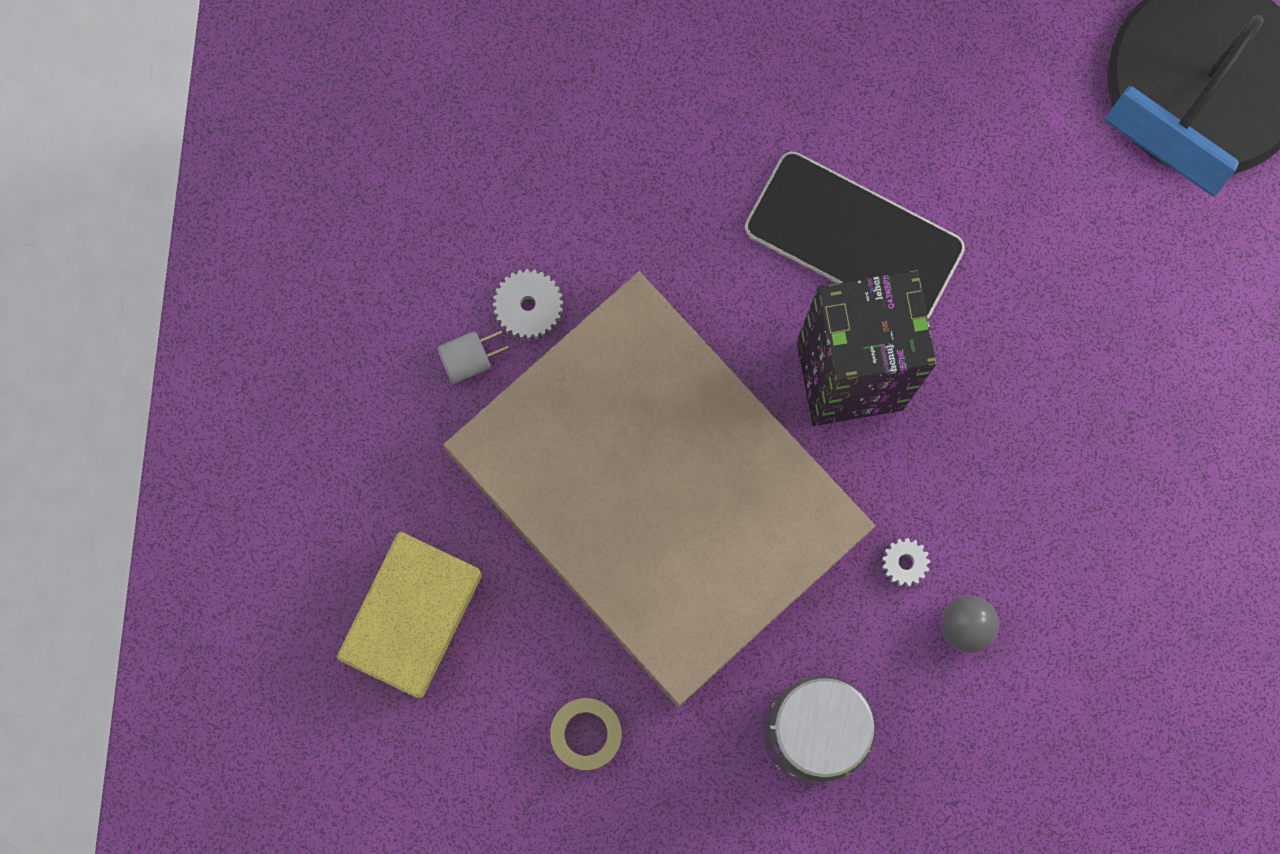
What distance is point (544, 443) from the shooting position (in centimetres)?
177.2

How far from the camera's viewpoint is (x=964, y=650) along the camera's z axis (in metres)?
1.765

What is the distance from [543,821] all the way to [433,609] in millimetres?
177

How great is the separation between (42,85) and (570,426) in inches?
48.66

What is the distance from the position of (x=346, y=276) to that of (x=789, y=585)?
0.413 meters

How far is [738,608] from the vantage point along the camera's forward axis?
175.4 cm

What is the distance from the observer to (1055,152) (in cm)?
185.4

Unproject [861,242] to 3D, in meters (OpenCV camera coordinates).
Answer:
(0.169, -0.141, 1.833)

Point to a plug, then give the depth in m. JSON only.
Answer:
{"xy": [466, 356], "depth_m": 1.806}

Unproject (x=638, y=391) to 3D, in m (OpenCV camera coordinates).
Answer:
(-0.001, -0.026, 1.779)

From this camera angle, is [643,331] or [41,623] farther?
[41,623]

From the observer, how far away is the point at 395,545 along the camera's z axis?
5.790ft

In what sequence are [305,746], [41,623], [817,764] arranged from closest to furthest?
[817,764] < [305,746] < [41,623]

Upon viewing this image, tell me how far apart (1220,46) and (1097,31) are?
94 millimetres

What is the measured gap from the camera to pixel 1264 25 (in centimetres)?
185.3

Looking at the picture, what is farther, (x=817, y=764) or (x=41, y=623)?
(x=41, y=623)

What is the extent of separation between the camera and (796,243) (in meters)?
1.832

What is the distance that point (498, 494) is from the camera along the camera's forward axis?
1766 millimetres

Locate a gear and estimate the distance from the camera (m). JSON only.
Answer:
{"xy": [913, 554], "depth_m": 1.793}
